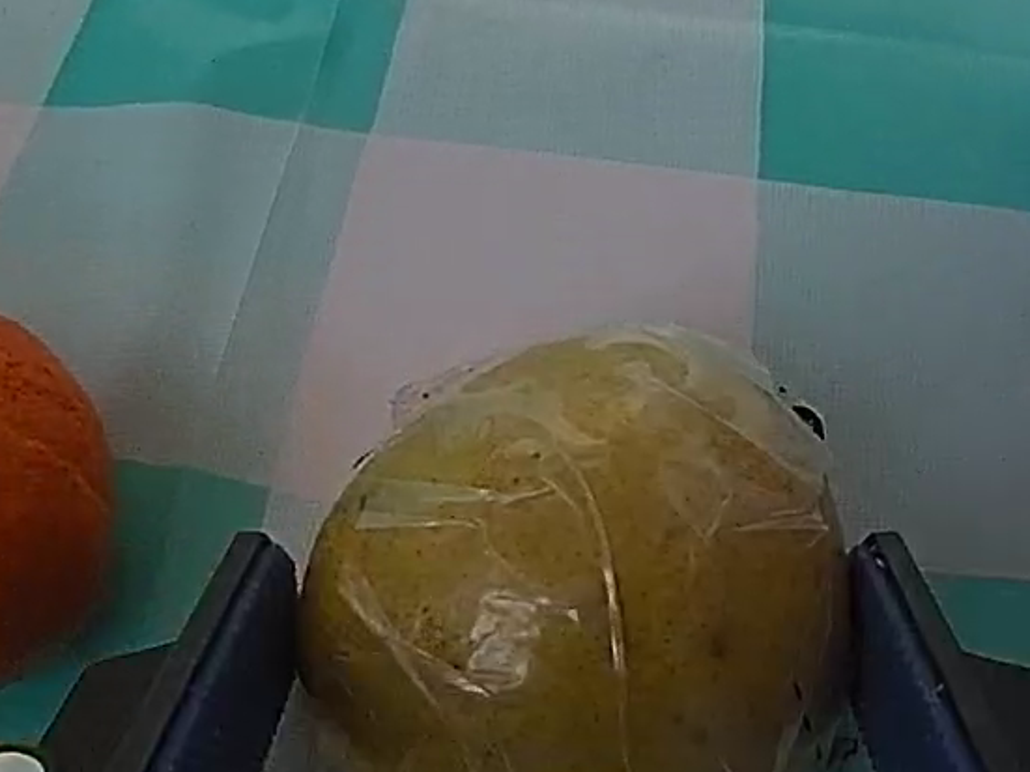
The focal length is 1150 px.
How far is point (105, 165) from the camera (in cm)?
16.3
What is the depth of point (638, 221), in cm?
16.0
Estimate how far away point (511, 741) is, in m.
0.096
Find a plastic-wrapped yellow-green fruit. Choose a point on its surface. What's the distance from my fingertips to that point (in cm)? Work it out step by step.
Where the fingertips would meet: at (577, 593), depth: about 12.9 cm
Plastic-wrapped yellow-green fruit: at (580, 599), depth: about 9.8 cm
Ahead = object depth - fingertip depth = 9.8 - 12.9 = -3.1 cm
Right of the fingertips: about 0.0 cm
Down from the fingertips: about -0.8 cm
Straight-line distance = sqrt(ahead^2 + right^2 + down^2) = sqrt((-3.1)^2 + 0.0^2 + (-0.8)^2) = 3.2 cm
